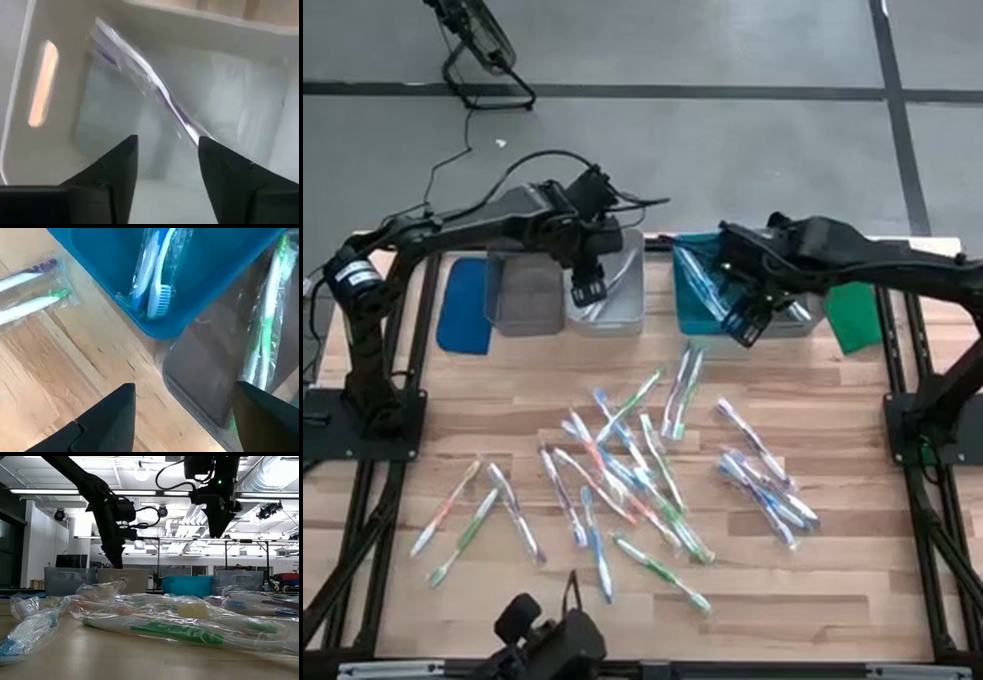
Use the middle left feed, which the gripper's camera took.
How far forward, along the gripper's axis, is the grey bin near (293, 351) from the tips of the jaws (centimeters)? 18 centimeters more.
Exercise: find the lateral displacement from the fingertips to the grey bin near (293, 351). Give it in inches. 5 inches right, roughly.
